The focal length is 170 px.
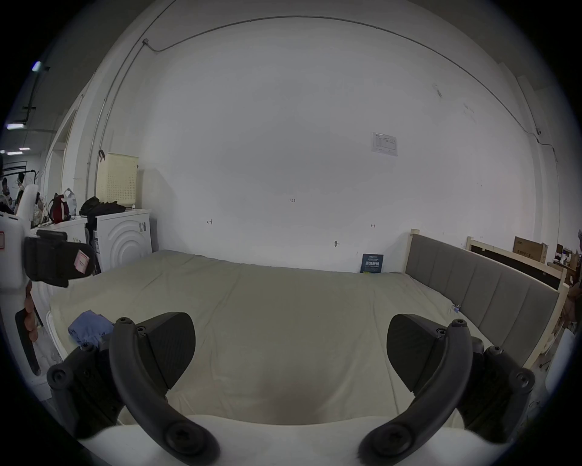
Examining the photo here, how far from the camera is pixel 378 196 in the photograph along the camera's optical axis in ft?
3.758

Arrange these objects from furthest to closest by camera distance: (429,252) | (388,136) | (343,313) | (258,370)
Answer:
(388,136) → (429,252) → (343,313) → (258,370)

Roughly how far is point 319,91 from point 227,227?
1.299 metres

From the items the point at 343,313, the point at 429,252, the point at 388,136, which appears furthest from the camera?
the point at 388,136

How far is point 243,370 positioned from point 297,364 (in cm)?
15.1

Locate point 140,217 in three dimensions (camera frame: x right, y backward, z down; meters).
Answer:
(-1.247, -1.066, -0.127)

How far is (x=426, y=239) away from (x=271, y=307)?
1037 mm

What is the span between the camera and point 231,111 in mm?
1115

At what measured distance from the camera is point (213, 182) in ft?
3.995

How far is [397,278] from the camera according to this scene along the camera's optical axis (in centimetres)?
101.2

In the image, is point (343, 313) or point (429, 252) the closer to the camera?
point (343, 313)

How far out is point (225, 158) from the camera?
118.3 centimetres

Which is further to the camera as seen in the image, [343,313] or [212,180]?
[212,180]

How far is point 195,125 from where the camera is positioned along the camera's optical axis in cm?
114.9

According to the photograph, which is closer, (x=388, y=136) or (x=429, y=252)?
(x=429, y=252)

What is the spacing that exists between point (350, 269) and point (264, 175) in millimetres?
939

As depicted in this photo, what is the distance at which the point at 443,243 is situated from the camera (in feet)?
2.446

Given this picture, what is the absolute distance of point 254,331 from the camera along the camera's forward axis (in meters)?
0.525

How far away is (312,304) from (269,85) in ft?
5.166

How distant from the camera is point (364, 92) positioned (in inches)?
39.67

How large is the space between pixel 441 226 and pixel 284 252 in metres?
1.387

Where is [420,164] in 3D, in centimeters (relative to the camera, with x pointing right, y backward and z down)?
(105.2, -107.0, -55.9)

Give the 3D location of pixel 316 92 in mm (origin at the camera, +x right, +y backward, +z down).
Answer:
(201, -1044, -1098)
